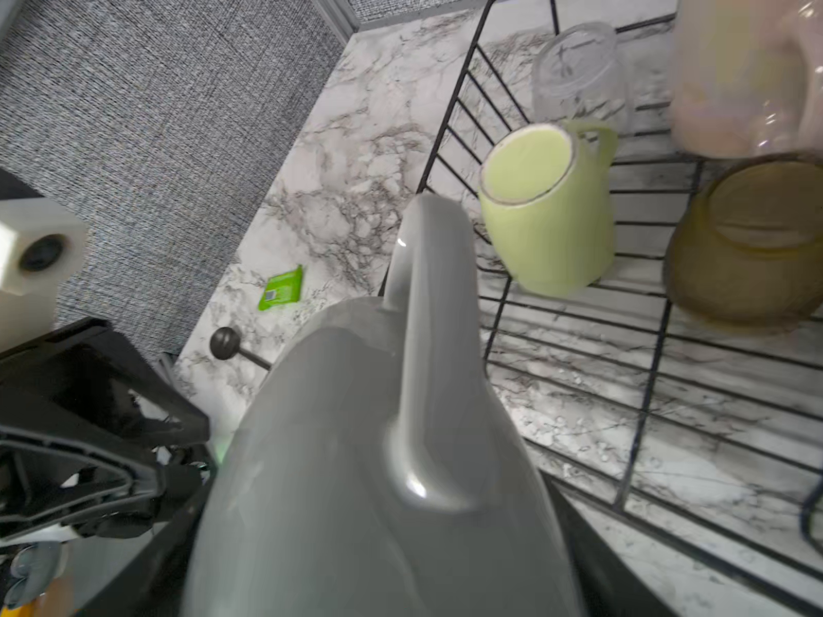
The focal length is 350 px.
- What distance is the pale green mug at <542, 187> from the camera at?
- 20.1 cm.
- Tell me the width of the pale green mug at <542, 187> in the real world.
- 8.5 cm.
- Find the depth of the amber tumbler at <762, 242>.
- 15.5 cm.
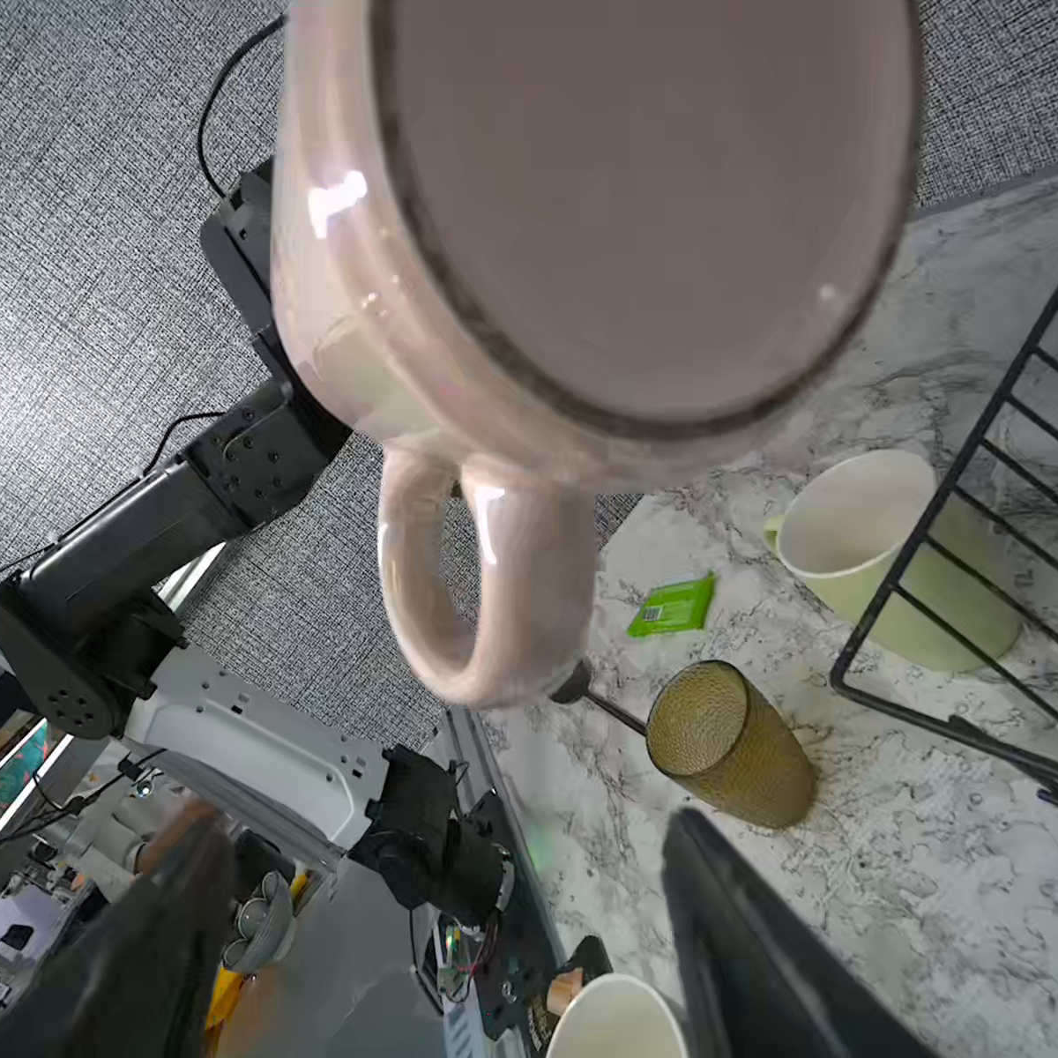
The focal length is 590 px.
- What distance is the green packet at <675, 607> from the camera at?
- 53.9 cm.
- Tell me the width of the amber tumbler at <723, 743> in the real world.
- 6.5 cm.
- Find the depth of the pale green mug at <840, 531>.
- 35.9 cm.
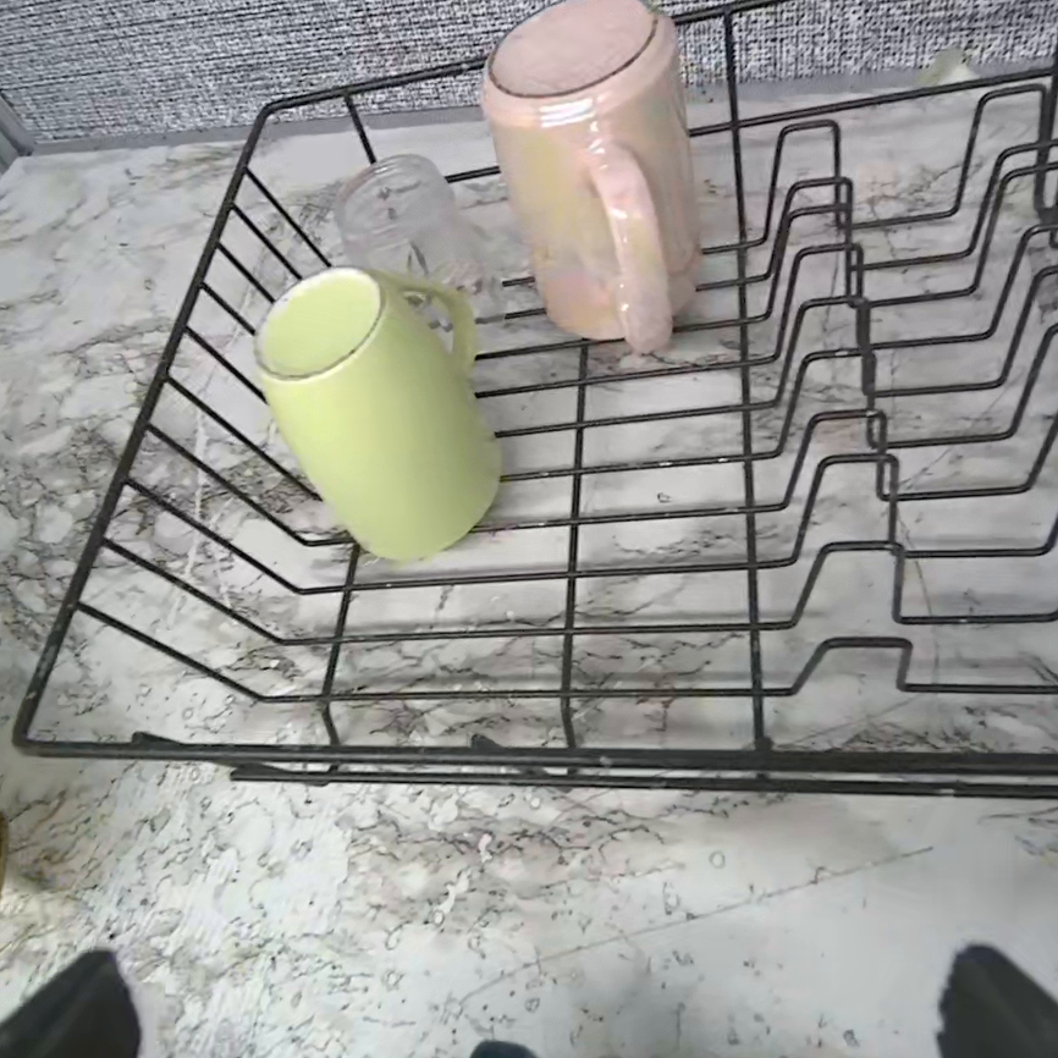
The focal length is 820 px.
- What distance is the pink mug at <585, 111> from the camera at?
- 32.1 cm.
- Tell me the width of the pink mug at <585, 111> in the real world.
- 8.0 cm.
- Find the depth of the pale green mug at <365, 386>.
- 30.9 cm.
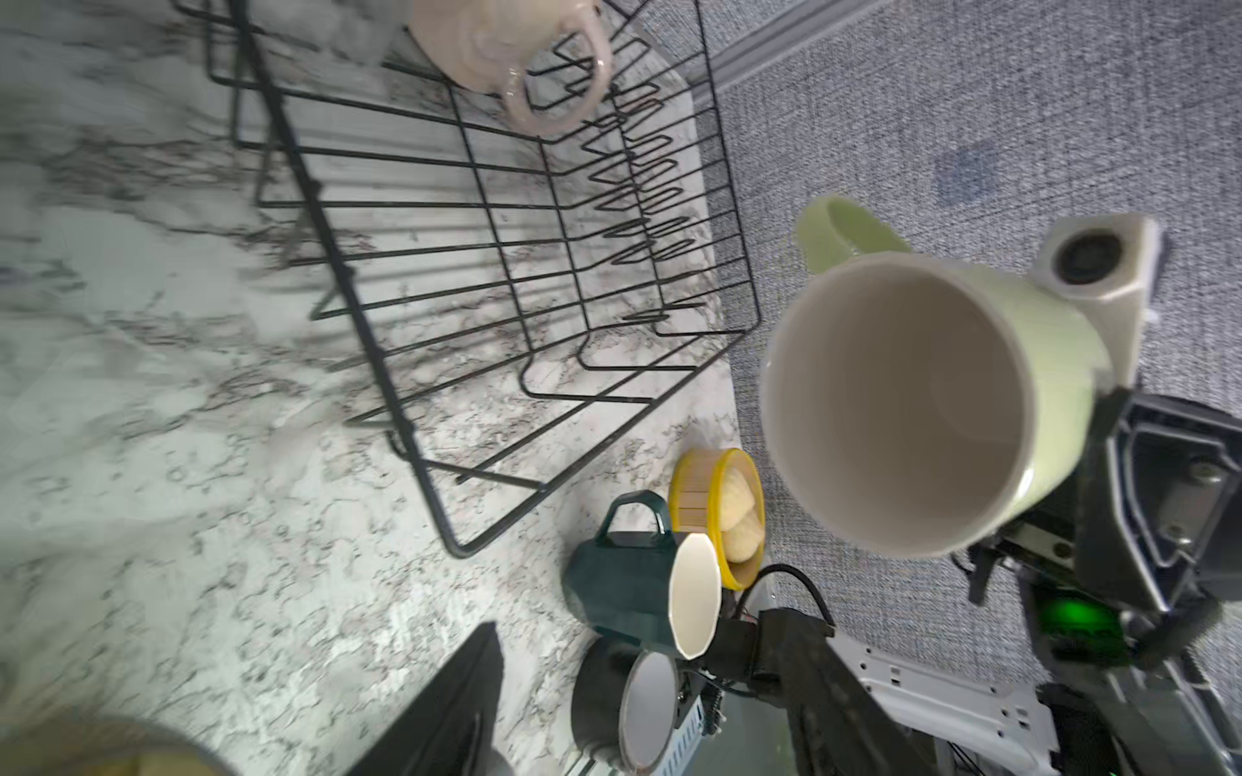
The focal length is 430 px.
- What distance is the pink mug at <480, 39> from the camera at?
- 26.6 cm.
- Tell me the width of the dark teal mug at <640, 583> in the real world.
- 11.6 cm.
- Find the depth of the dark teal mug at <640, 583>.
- 31.2 cm.
